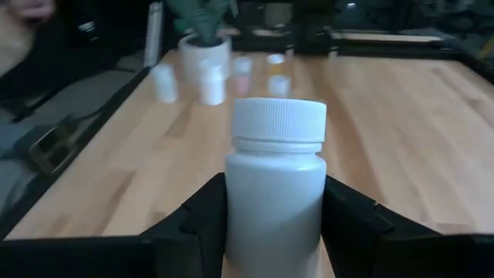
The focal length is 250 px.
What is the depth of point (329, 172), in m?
0.322
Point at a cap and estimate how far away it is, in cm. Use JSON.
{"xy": [279, 120], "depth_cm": 8.3}
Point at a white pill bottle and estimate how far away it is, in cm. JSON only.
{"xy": [275, 185], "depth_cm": 8.3}
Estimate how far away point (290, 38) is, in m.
0.642
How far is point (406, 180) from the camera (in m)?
0.312
